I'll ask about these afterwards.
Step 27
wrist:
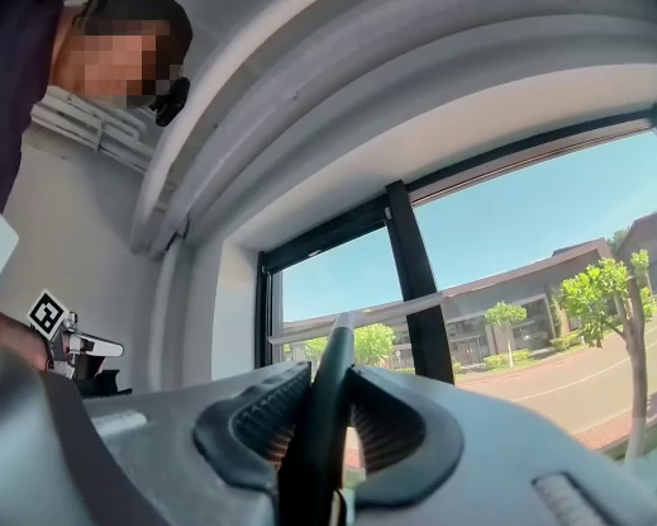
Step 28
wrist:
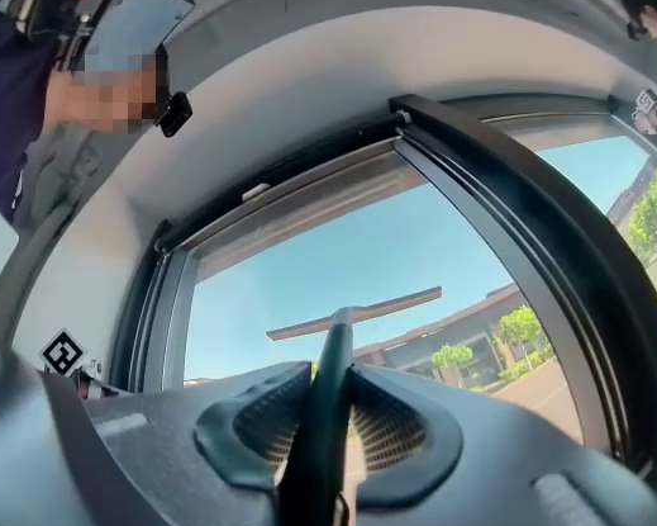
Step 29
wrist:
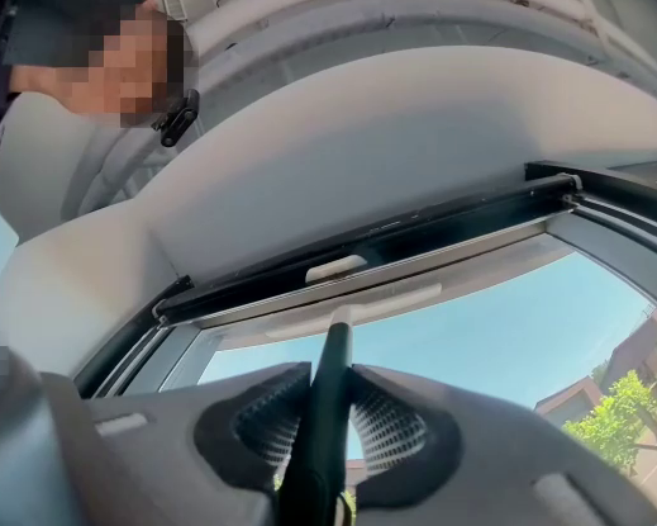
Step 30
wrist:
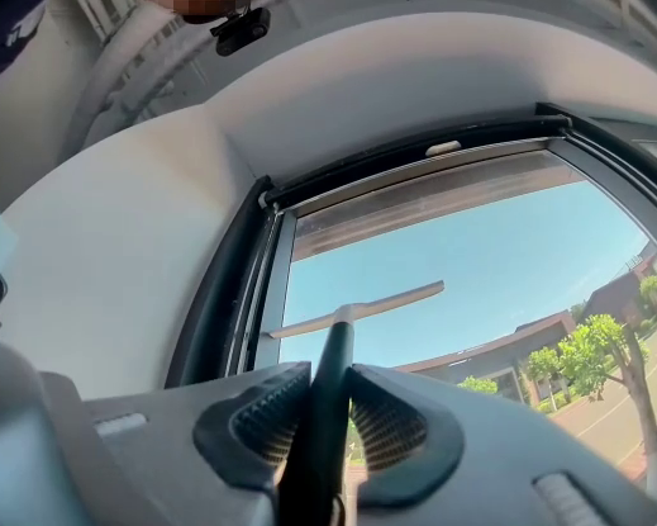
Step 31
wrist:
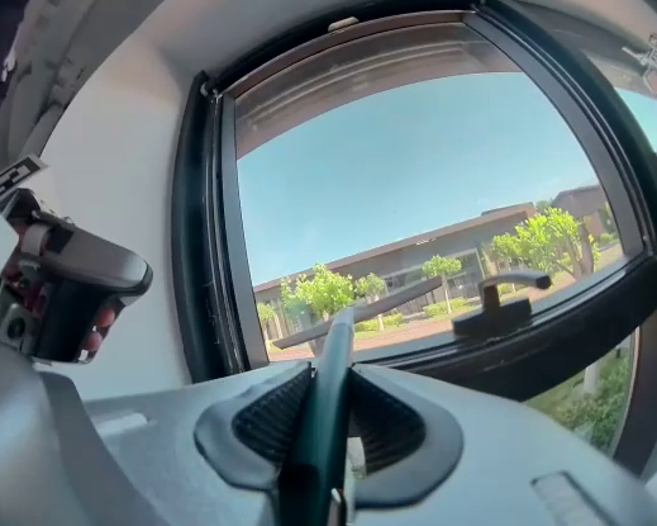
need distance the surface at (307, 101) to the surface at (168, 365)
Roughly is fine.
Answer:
~643 millimetres.
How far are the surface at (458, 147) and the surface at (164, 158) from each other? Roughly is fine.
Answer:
~585 millimetres.
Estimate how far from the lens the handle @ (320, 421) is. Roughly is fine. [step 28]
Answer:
~73 millimetres.
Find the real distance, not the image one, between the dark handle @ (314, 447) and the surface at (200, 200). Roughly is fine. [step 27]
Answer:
~1246 millimetres.
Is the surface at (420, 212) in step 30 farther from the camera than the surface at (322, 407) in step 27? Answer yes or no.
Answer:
Yes.
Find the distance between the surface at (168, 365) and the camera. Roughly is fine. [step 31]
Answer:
~218 millimetres.
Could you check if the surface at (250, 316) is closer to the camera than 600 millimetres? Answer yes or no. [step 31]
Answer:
Yes.
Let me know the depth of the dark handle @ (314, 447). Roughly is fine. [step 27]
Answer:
~65 millimetres.
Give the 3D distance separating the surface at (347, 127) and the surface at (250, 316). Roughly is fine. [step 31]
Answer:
~447 millimetres.
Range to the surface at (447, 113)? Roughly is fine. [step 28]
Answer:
~304 millimetres.
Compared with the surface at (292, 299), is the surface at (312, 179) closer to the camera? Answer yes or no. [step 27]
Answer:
Yes.
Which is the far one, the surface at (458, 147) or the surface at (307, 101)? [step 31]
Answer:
The surface at (307, 101).
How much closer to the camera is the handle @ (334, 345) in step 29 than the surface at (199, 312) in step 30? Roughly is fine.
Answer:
92 millimetres.
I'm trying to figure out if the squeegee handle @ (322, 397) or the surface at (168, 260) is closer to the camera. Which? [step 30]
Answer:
The squeegee handle @ (322, 397).
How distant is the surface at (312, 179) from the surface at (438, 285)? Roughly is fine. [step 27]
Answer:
~574 millimetres.
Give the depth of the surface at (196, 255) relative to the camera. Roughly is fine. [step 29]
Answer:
~407 millimetres.
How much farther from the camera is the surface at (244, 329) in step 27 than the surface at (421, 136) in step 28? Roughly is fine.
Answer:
596 millimetres.
